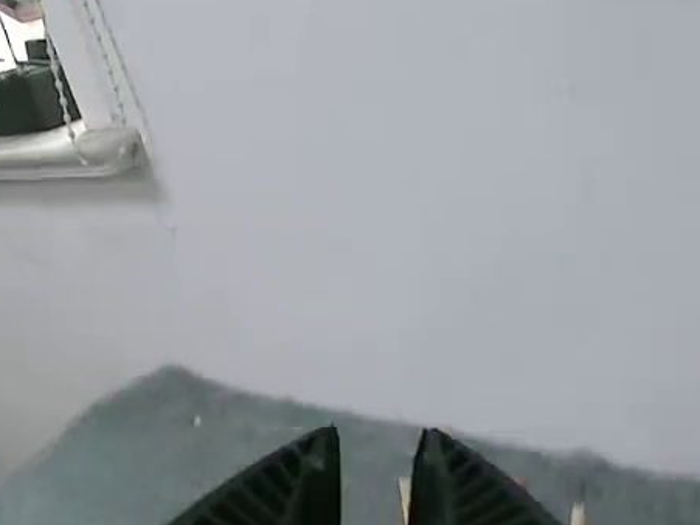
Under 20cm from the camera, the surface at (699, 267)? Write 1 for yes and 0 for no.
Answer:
0
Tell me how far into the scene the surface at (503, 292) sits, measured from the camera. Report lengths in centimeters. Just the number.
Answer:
49.5
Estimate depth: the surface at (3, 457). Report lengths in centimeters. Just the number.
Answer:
110.9
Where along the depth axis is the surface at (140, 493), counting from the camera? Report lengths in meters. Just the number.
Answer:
0.579
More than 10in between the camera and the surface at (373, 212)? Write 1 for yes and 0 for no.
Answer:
1
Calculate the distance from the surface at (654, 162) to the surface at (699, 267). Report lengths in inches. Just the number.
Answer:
2.8
